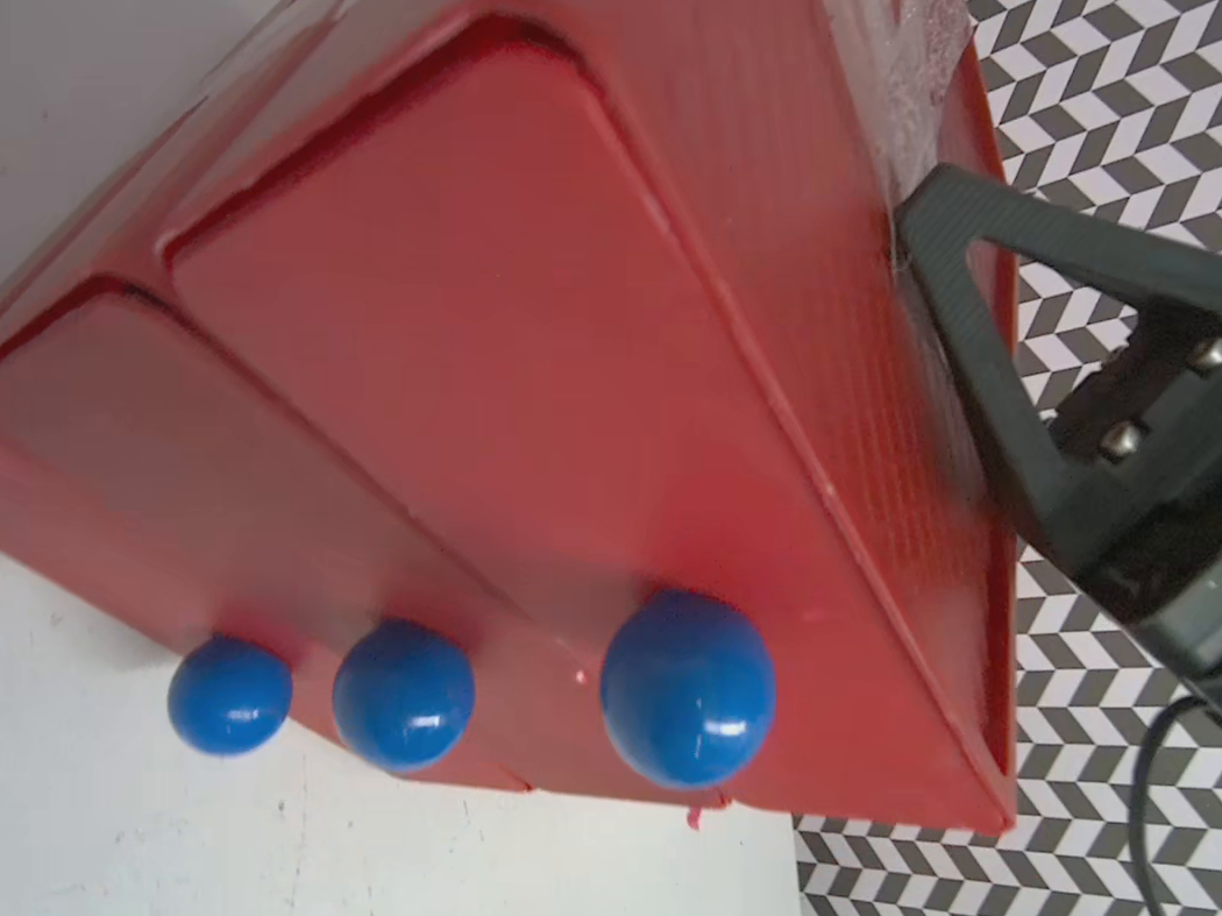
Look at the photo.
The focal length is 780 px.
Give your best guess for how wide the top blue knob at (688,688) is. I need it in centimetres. About 2.9 cm.
